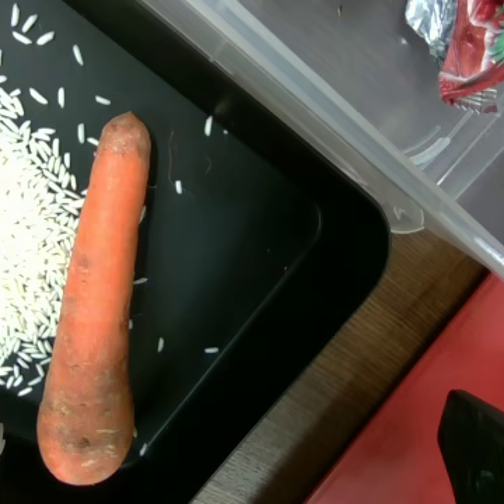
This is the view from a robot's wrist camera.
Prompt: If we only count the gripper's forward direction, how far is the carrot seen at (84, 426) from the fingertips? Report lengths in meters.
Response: 0.053 m.

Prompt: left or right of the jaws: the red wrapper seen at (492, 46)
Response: Right.

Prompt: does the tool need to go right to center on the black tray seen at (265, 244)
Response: Yes.

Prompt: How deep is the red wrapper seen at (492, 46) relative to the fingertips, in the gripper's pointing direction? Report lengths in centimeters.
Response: 10.2 cm.

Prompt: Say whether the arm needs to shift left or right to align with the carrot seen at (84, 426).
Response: Left.

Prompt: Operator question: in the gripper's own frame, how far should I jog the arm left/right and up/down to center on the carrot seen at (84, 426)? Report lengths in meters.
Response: Left 0.052 m, down 0.061 m.

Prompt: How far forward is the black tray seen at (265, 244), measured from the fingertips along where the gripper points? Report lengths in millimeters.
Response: 108 mm.

